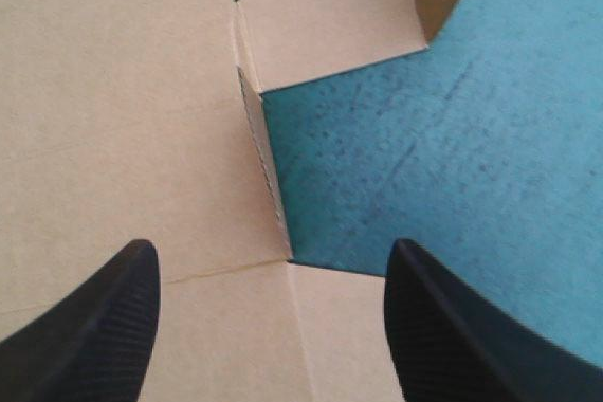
Q1. Relative to the gripper, how far over to the left or right is the brown cut-board box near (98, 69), in cm? Reply in plain English.
A1. I'd say 11.3 cm left.

Q2. How far should the end effector advance along its axis to be level with the brown cut-board box, in cm? Reply in plain English.
A2. 24.3 cm in the pointing direction.

